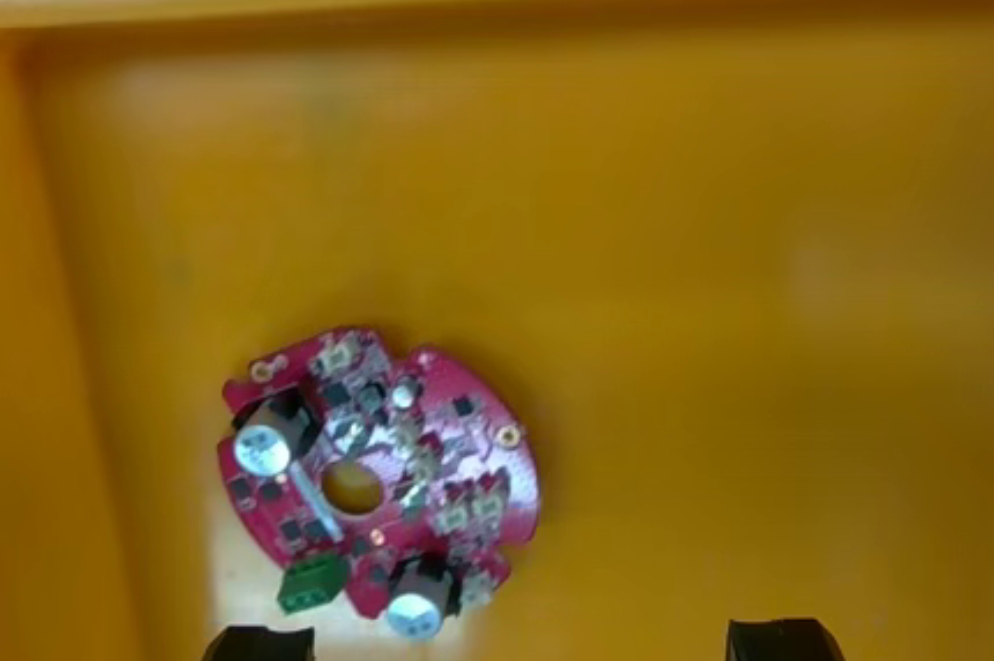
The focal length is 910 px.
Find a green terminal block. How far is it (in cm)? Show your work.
Location: (313, 581)
Edge pixels: (280, 591), (348, 571)
Span in the image = √((348 - 280)² + (591 - 571)²) = 71 px
Actual span ≈ 2.0 cm
Distance = focal length · actual span / span in the image = 910 · 2.0 / 71 = 25.6 cm
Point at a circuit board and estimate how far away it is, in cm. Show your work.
Location: (438, 472)
Edge pixels: (315, 338), (449, 612)
Span in the image = √((449 - 315)² + (612 - 338)²) = 305 px
Actual span ≈ 8.6 cm
Distance = focal length · actual span / span in the image = 910 · 8.6 / 305 = 25.7 cm
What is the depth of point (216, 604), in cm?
27.7
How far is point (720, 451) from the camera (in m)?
0.264
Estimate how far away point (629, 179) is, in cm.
24.2
